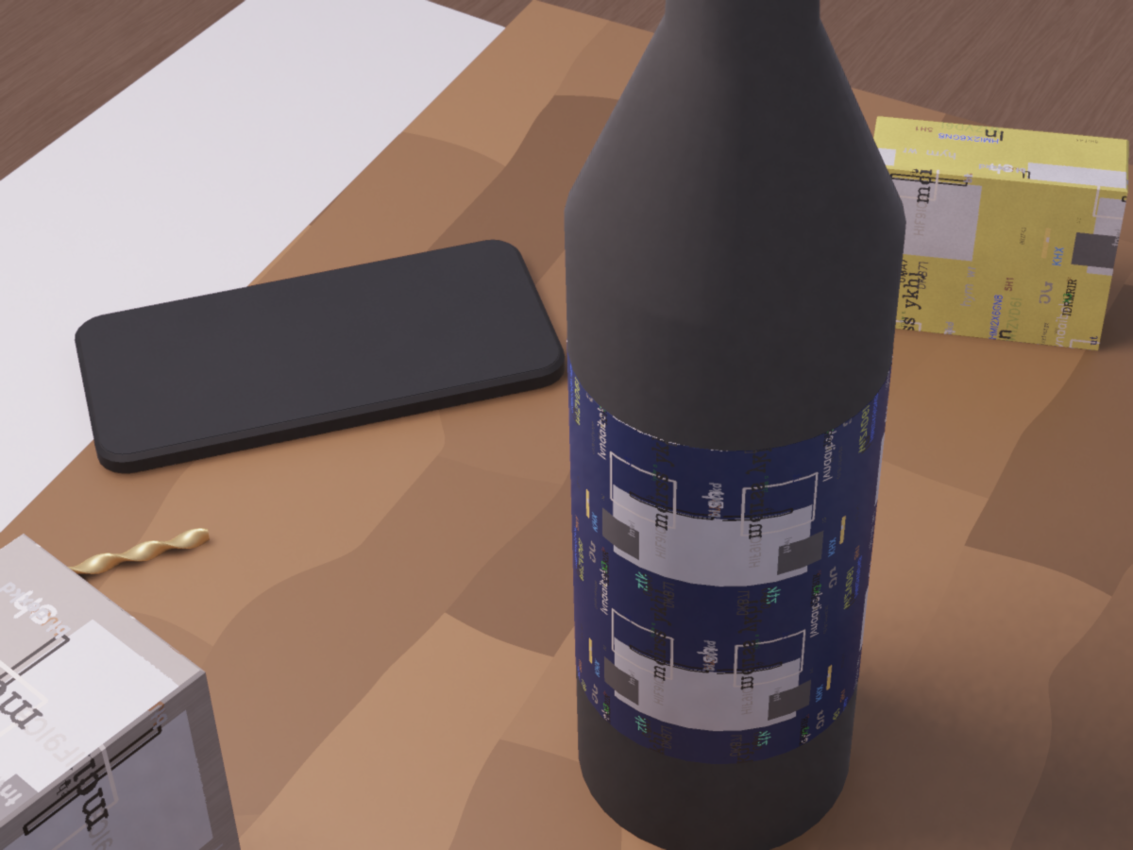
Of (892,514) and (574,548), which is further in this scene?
(892,514)

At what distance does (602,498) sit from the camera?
1.711 ft

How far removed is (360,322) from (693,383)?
0.284 metres

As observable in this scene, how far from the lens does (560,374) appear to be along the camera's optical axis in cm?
73.2

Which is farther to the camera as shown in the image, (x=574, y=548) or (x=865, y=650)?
(x=865, y=650)

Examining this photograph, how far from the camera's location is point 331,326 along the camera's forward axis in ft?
2.442

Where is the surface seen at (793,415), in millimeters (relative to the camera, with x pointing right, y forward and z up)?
(50, 486, 2)

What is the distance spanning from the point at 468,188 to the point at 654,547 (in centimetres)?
32.1

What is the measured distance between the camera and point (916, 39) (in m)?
2.224

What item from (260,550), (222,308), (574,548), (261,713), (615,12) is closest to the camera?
(574,548)

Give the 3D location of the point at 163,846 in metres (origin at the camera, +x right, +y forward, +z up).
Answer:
(-0.092, 0.510, -0.097)

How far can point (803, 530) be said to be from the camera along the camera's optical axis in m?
0.513

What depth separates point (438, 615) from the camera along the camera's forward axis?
2.162 feet

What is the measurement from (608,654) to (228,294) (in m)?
0.258

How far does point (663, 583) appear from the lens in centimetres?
52.5

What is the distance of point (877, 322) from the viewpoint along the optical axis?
486 mm

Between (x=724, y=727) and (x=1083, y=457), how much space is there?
20.3cm
